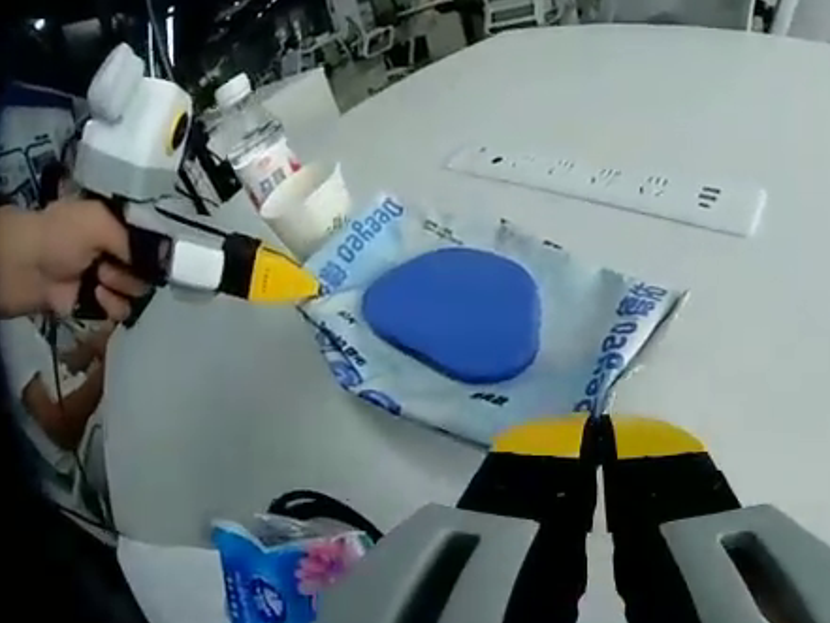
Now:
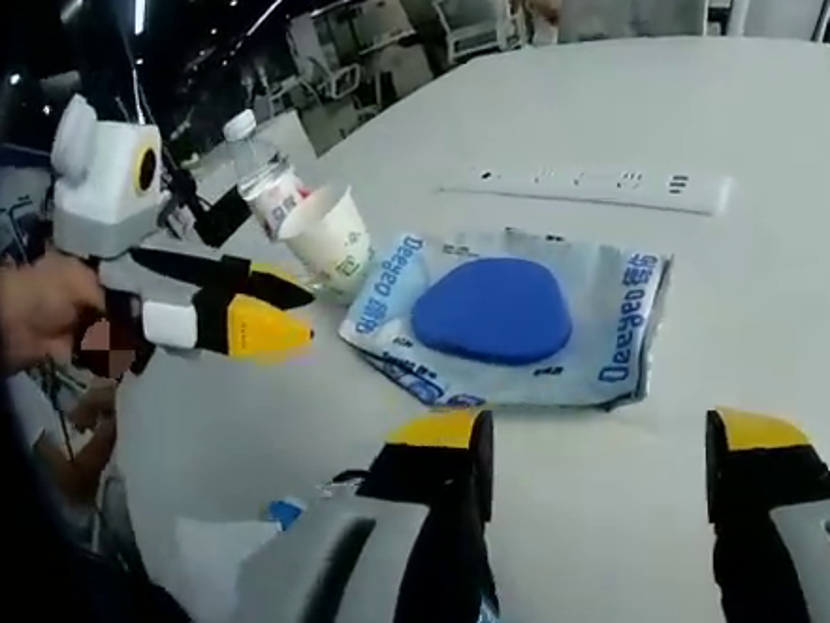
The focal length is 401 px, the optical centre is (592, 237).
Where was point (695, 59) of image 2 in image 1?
[734, 56]
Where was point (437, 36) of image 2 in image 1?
[475, 5]
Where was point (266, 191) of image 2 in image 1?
[255, 160]
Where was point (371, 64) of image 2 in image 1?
[407, 27]
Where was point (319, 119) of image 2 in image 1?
[349, 76]
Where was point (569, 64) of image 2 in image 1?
[600, 48]
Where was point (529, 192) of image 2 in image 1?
[538, 185]
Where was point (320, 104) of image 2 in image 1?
[352, 62]
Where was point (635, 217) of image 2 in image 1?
[650, 229]
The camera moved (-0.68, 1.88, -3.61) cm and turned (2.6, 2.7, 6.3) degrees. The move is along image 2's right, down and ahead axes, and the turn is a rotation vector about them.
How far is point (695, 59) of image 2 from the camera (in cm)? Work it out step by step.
Same point in image 1: (734, 56)
Lens distortion: too large to triangulate
Estimated depth ≈ 63.1 cm
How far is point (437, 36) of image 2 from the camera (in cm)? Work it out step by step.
Same point in image 1: (475, 5)
Lens distortion: too large to triangulate
Estimated depth ≈ 287.8 cm
